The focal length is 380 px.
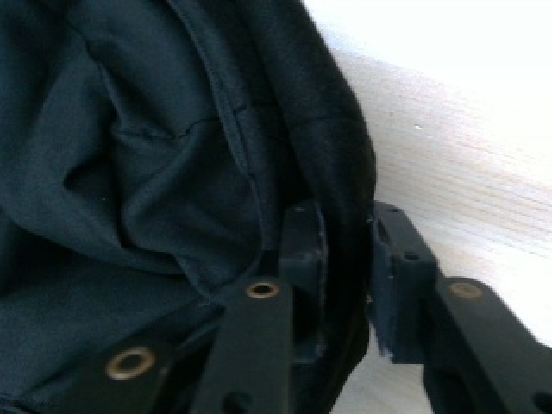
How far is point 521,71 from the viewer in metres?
0.115

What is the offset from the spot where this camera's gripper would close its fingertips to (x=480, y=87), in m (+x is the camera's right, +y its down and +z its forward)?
(0.050, -0.047, 0.009)

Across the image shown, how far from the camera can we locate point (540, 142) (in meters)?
0.115

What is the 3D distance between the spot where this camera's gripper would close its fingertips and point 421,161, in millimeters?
46

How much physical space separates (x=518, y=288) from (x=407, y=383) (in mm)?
56

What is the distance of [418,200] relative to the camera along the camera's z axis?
133 mm

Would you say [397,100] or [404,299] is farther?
[397,100]

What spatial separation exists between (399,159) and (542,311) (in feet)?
0.239

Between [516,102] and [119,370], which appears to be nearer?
[119,370]

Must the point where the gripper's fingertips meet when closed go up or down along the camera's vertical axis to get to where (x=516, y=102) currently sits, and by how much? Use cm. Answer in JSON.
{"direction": "up", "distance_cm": 4.1}

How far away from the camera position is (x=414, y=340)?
0.074m

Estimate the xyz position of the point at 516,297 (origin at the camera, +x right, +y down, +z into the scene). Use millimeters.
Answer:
(85, 32, 125)

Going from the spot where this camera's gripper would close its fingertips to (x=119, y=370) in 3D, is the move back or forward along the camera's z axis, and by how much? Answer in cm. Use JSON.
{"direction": "back", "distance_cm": 5.3}

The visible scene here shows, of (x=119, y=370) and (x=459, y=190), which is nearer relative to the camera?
(x=119, y=370)

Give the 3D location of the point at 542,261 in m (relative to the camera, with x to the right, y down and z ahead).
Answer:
(0.091, 0.019, 0.120)

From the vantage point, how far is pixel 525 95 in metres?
0.115

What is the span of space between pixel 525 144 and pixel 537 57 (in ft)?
0.090

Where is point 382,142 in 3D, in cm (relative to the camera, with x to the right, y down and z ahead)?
(3.9, -2.4, 13.5)

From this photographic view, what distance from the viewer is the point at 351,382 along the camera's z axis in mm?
151

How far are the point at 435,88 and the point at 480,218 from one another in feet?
0.157

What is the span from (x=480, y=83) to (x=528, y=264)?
6.4 cm

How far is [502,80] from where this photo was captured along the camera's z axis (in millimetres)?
117

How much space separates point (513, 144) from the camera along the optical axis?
11.9cm

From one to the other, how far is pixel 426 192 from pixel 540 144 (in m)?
0.039

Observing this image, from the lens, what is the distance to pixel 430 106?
127 millimetres
